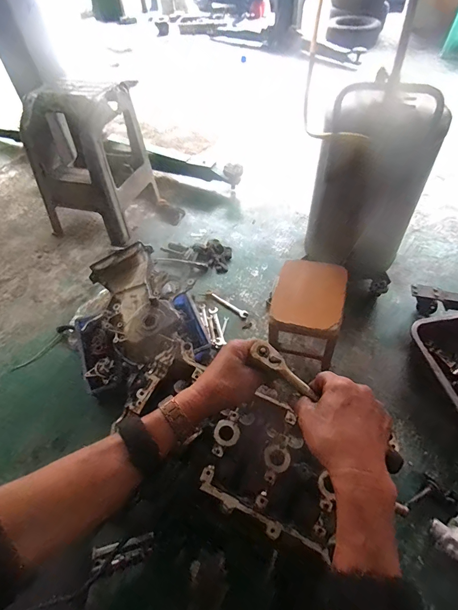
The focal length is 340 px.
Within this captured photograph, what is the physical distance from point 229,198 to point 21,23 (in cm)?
130.6

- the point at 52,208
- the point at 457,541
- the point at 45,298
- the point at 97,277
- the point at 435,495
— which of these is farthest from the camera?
the point at 52,208

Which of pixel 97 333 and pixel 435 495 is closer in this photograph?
pixel 435 495

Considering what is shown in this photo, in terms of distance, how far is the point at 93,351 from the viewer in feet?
3.837

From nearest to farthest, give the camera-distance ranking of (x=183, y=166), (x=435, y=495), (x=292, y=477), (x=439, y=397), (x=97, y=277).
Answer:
(x=292, y=477) → (x=435, y=495) → (x=439, y=397) → (x=97, y=277) → (x=183, y=166)

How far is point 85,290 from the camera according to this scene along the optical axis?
1.475 metres

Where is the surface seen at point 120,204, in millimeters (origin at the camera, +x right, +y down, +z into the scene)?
(-493, -460, 1538)

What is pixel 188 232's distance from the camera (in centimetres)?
169.4

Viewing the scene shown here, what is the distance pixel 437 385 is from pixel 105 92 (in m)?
1.645

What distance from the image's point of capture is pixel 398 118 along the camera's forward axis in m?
1.014

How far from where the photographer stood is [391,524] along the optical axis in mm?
268

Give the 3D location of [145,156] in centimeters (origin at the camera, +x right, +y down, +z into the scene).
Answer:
(-40.3, -72.1, 163.6)

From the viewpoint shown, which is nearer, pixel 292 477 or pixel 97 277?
pixel 292 477

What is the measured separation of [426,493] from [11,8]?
2.555 metres

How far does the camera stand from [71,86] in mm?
1435

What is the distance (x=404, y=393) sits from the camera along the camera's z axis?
45.15 inches

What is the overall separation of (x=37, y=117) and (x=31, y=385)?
111.4 cm

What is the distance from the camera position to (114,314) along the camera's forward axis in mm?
1157

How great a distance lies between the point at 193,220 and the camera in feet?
5.716

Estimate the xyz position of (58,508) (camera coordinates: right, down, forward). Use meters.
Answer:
(-0.147, 0.175, 0.291)

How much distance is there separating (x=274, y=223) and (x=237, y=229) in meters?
0.201

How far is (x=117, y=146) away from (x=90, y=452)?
84.71 inches

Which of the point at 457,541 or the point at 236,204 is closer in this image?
the point at 457,541
